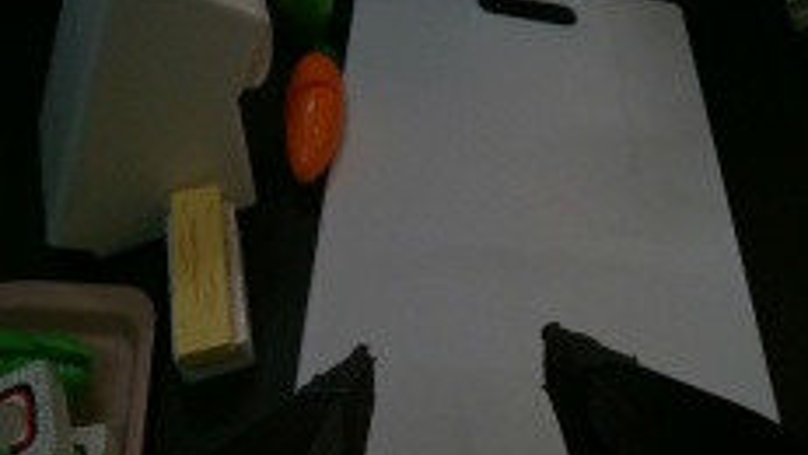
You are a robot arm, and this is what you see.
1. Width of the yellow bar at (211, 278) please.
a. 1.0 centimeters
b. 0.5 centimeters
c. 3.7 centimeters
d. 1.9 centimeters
c
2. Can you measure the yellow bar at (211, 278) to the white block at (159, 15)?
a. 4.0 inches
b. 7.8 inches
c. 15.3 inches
a
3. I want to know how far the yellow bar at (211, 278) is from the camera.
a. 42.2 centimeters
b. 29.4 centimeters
b
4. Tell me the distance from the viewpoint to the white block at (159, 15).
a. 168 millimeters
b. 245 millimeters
b
